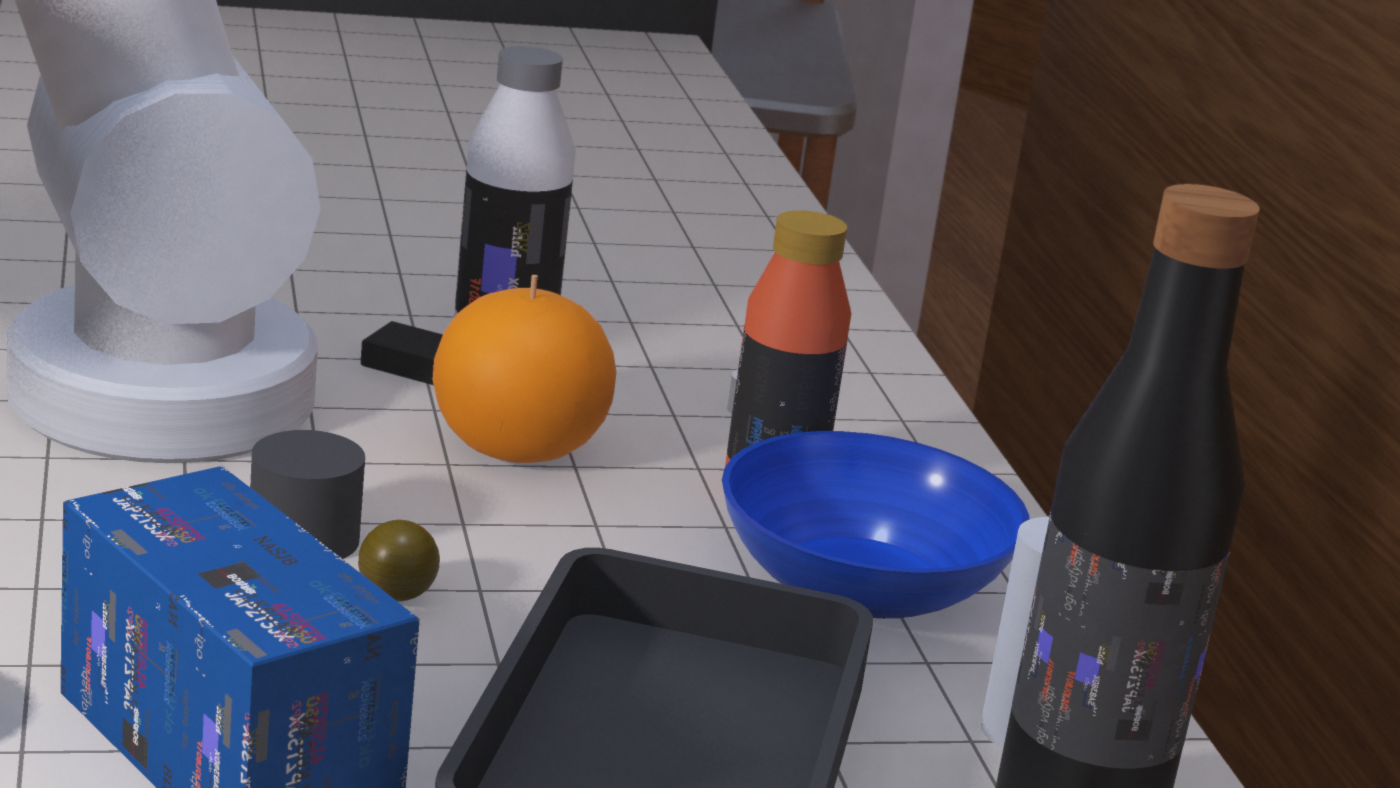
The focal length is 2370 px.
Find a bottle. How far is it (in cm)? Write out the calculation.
Location: (793, 335)
Edges: (780, 435), (813, 211)
Apparent span = sqrt((813 - 780)^2 + (435 - 211)^2) = 226 px
True span: about 9.6 cm
Depth = focal length * true span / apparent span = 2370 * 9.6 / 226 = 100.7 cm
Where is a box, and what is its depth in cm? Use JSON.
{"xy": [230, 642], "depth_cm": 72.9}
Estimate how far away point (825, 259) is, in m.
0.99
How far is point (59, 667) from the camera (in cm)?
84.7
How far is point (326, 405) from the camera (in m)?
1.08
